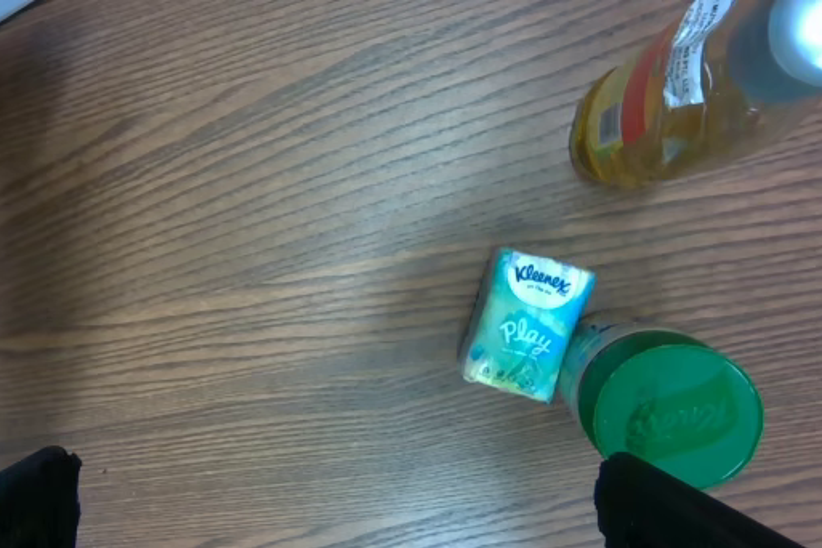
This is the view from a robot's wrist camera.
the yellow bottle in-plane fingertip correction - Right: 10.8 cm and up: 6.6 cm
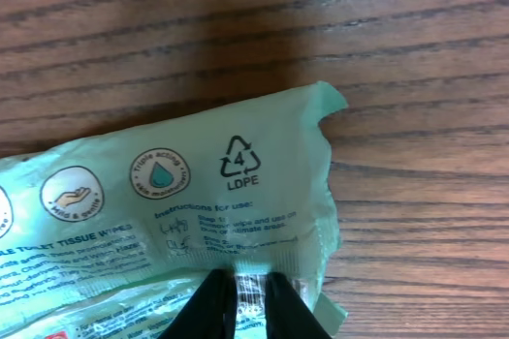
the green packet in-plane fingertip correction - Left: 1.2 cm and up: 3.6 cm
